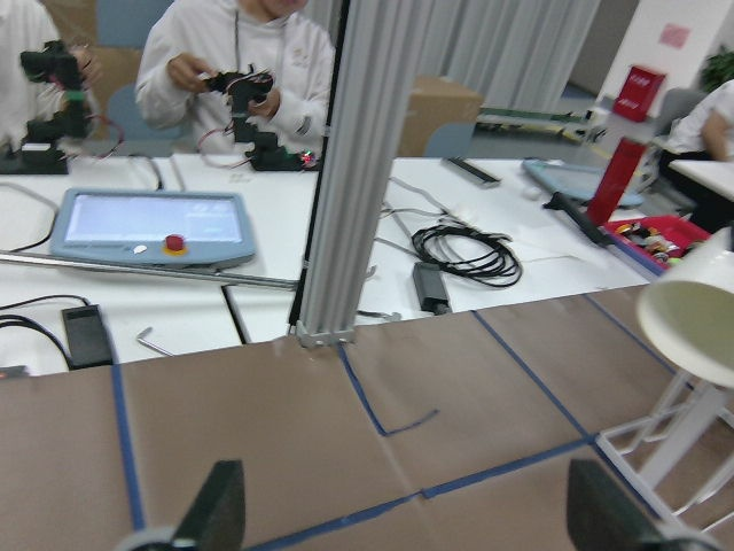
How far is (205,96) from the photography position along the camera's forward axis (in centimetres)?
133.6

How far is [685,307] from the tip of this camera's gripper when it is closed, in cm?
31.6

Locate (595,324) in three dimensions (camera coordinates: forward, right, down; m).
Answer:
(0.832, 0.353, 0.073)

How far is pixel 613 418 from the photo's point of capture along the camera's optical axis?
66.7cm

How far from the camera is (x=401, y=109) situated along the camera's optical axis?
0.495m

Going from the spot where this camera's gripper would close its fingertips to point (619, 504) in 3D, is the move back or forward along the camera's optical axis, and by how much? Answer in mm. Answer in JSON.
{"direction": "back", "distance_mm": 41}

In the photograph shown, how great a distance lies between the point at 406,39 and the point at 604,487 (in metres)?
0.416

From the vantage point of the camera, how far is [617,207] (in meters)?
1.450

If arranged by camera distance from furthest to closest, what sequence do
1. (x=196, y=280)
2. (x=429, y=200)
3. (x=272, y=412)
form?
(x=429, y=200) > (x=196, y=280) > (x=272, y=412)

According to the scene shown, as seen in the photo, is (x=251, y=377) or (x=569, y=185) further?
(x=569, y=185)

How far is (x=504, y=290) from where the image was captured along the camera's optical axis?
0.997 meters

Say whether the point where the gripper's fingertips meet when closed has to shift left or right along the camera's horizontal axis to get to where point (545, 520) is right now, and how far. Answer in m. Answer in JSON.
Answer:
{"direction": "right", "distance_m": 0.161}

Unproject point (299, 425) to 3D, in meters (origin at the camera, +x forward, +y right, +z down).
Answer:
(0.552, -0.073, 0.153)

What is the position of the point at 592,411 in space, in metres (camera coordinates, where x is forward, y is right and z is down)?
(0.669, 0.280, 0.168)

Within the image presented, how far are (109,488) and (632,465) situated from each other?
1.781 ft

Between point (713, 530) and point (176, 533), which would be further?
point (713, 530)

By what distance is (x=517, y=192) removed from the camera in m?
1.415

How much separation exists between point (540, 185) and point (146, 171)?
1.004 metres

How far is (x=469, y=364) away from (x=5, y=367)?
0.549 m

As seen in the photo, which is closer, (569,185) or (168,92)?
(168,92)

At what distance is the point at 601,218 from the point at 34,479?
1.279 metres

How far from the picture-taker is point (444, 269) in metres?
1.007

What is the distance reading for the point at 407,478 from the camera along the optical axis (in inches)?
20.87

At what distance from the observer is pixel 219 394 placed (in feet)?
1.837

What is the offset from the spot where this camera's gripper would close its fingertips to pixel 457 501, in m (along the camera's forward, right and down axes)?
(0.362, 0.073, 0.162)

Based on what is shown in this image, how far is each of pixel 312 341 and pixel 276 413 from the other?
0.104m

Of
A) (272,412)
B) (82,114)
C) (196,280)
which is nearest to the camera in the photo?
(272,412)
